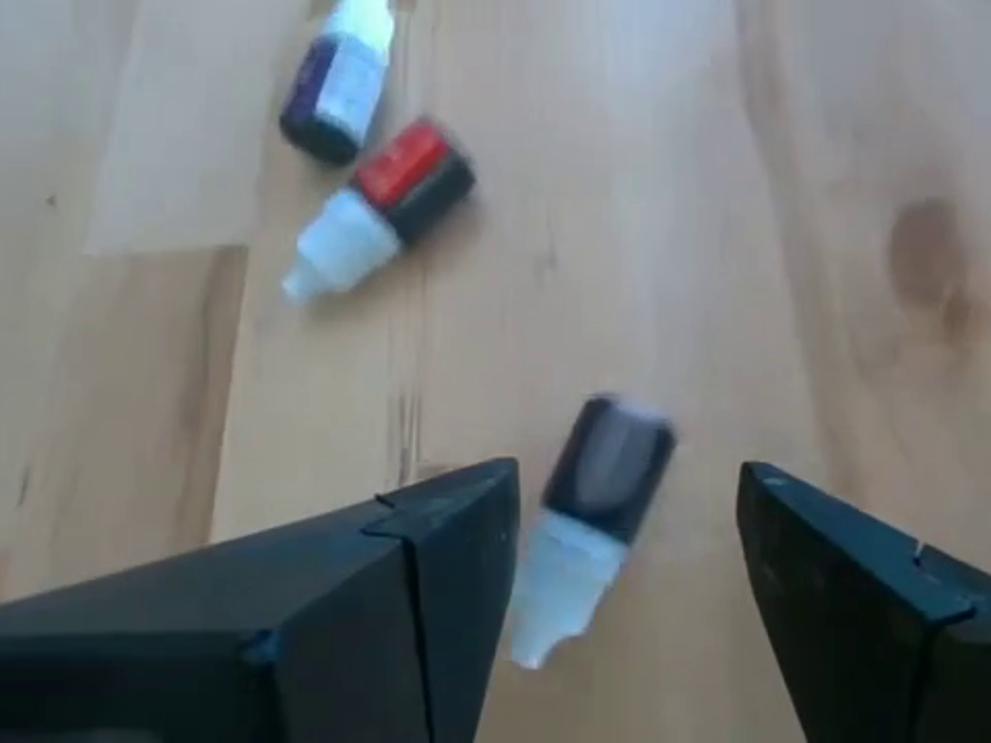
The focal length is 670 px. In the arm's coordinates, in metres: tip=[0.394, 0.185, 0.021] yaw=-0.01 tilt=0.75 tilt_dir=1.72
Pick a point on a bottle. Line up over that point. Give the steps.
Bottle: pixel (329, 110)
Spot straight below the gripper: (643, 497)
Offset right in the picture ≈ -0.066 m
Offset up in the picture ≈ 0.084 m
Picture right, in the arm's axes = (cos(yaw), sin(yaw)) = (cos(-0.01), sin(-0.01)) = (1.000, -0.010)
Picture up, in the arm's axes = (-sin(yaw), cos(yaw)) = (0.010, 1.000)
Move = offset right · picture right + offset up · picture up = -0.066 · (1.000, -0.010) + 0.084 · (0.010, 1.000) = (-0.065, 0.085) m
New position = tip + move = (0.394, 0.185) + (-0.065, 0.085) = (0.329, 0.270) m
Length of the move = √((-0.065)² + 0.085²) = 0.107 m
Lined up before the move (within 0.02 m)? 0.107 ≥ 0.02, so no
